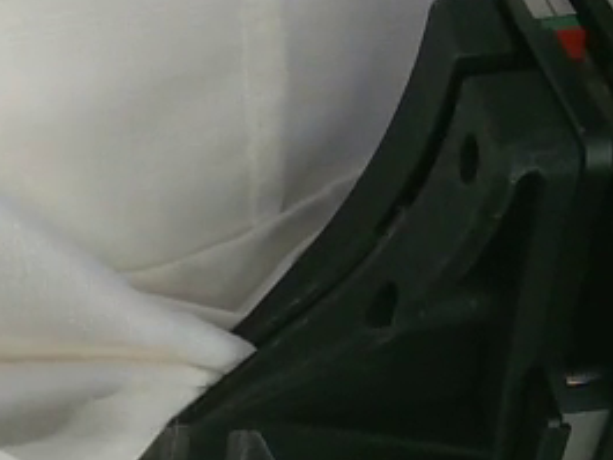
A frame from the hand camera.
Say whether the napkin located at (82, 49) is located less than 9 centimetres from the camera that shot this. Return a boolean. false
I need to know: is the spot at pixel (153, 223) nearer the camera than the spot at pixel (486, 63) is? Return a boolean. false
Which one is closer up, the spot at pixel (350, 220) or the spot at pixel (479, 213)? The spot at pixel (479, 213) is closest.
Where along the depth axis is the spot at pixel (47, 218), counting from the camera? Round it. The camera is 19 centimetres from the spot at pixel (47, 218).
